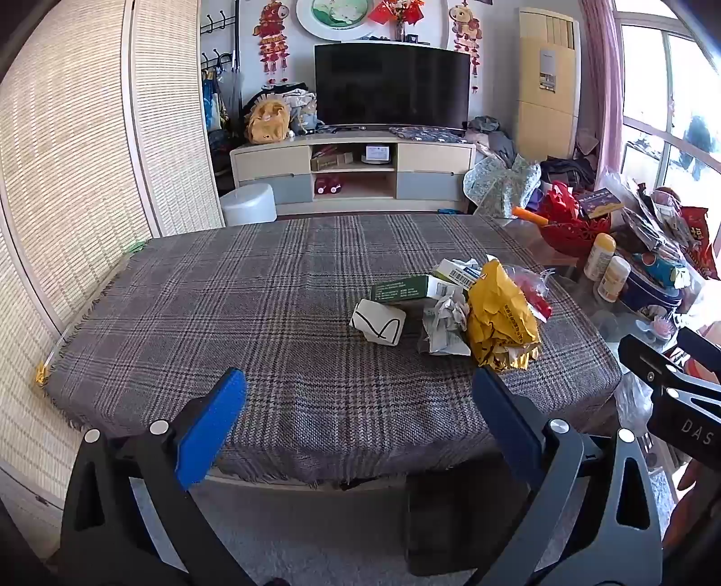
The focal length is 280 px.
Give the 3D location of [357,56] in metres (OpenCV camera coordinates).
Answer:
(-0.028, -1.548, 1.351)

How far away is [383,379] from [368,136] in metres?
1.510

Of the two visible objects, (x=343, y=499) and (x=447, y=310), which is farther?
(x=343, y=499)

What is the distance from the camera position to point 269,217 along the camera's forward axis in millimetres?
1427

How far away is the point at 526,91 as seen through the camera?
50.77 inches

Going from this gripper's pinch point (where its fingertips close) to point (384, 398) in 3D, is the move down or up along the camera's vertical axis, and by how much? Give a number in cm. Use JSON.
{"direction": "down", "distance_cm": 8.0}

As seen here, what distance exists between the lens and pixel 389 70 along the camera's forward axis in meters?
1.428

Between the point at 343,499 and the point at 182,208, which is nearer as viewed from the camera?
the point at 343,499

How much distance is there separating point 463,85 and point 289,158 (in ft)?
4.376

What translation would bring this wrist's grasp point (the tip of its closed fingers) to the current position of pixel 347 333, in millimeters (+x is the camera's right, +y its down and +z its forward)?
(-18, 21, 227)

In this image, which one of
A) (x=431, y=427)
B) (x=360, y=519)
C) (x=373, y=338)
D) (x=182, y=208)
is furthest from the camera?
(x=182, y=208)

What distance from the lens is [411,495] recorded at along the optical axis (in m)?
0.309

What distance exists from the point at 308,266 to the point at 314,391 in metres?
0.250

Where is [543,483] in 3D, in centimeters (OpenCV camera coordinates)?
(4.4, 4.7, 4.4)

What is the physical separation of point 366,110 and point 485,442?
194.8 cm

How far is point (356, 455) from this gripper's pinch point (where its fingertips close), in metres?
0.173

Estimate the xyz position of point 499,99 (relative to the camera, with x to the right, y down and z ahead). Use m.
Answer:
(1.090, -1.508, 1.600)

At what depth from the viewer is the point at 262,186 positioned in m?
1.427

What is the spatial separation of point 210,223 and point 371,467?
118.4 cm

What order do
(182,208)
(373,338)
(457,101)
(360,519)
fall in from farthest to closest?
(457,101) → (182,208) → (360,519) → (373,338)

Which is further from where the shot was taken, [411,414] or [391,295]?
[391,295]

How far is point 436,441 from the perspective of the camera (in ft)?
0.802

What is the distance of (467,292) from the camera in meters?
0.300

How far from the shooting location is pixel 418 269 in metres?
0.473

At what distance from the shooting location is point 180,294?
0.426 meters

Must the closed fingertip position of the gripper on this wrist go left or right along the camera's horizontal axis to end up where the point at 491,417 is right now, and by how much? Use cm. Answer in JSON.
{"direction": "right", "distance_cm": 5.0}

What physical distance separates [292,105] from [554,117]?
1.748 meters
